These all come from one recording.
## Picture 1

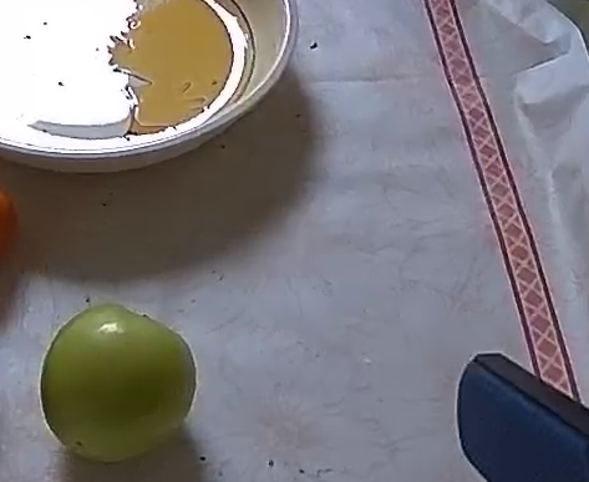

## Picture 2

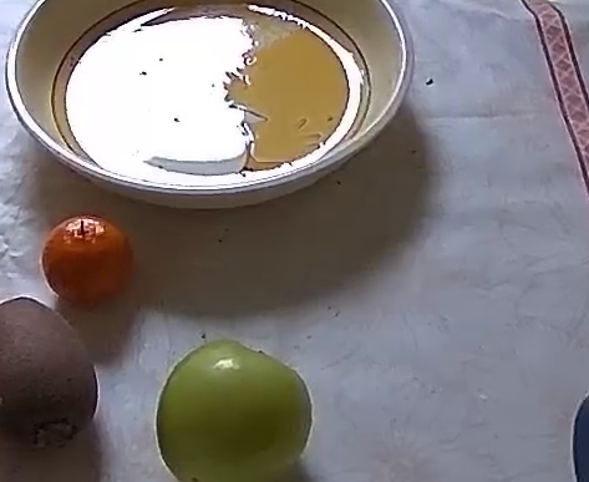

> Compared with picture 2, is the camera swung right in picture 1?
yes
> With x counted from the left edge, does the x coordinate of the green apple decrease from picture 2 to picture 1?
yes
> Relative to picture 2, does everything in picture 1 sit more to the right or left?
left
